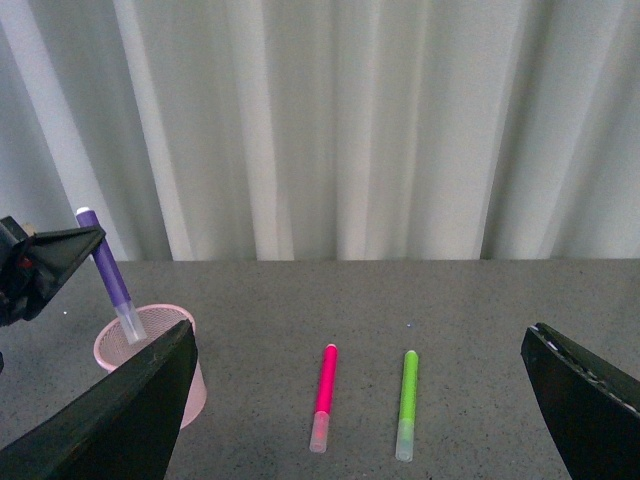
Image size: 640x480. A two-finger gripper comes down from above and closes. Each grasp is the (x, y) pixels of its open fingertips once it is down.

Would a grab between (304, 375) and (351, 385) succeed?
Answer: Yes

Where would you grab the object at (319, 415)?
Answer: [[310, 386], [342, 390]]

